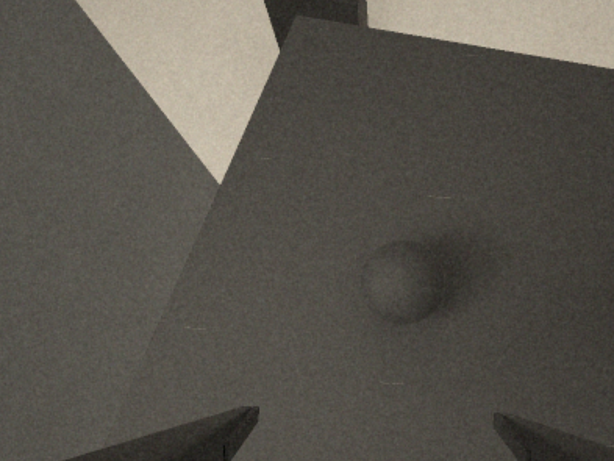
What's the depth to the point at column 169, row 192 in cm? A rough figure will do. 76 centimetres
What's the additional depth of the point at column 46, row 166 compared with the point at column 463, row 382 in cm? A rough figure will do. 31 centimetres
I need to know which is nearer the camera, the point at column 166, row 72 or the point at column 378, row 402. The point at column 378, row 402
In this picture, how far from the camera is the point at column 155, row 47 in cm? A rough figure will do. 186 centimetres
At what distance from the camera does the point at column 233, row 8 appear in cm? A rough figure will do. 188 centimetres
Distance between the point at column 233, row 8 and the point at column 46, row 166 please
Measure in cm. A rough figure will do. 158 centimetres
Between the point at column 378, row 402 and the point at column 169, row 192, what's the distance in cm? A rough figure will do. 61 centimetres
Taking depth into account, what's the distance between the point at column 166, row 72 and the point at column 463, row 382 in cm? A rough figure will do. 182 centimetres
